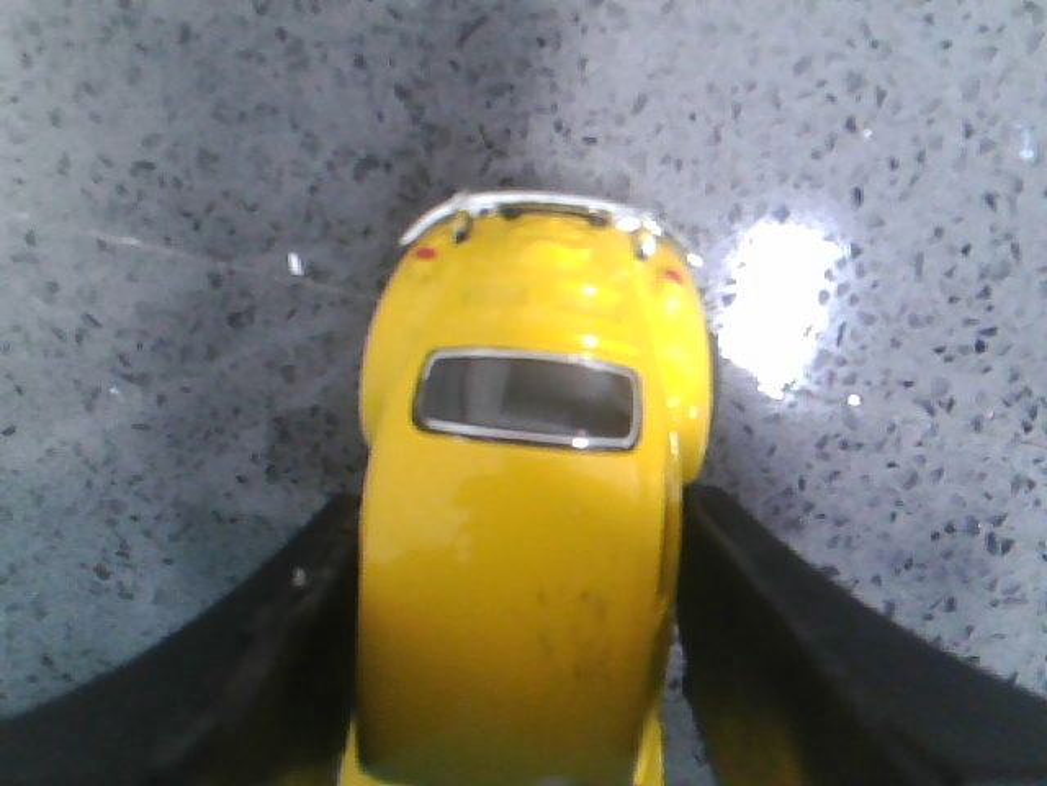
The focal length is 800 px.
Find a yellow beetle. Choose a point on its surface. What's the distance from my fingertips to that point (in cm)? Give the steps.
Where the fingertips would meet: pixel (521, 589), depth: about 11.6 cm
Yellow beetle: pixel (535, 383), depth: about 8.7 cm
Forward = object depth - fingertip depth = 8.7 - 11.6 = -2.9 cm
Right of the fingertips: about 0.2 cm
Down from the fingertips: about -3.0 cm
Straight-line distance = sqrt(forward^2 + right^2 + down^2) = sqrt((-2.9)^2 + 0.2^2 + (-3.0)^2) = 4.2 cm
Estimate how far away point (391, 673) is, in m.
0.085
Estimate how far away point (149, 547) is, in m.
0.130
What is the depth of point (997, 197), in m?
0.112
